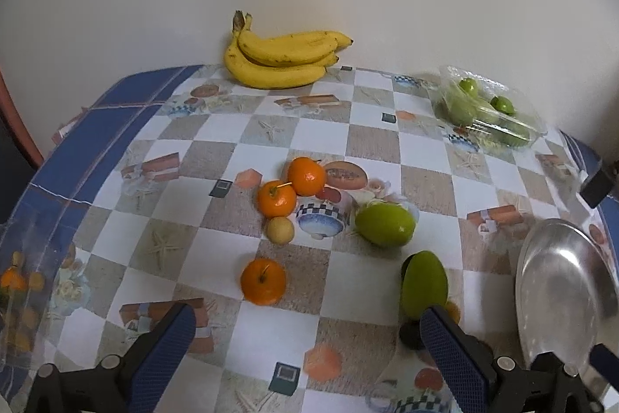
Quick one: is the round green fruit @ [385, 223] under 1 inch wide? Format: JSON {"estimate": false}
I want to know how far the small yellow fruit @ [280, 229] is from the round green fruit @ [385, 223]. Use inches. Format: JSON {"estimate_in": 3.6}
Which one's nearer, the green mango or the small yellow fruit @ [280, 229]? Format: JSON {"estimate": "green mango"}
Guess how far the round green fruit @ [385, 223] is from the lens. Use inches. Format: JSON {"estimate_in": 8.8}
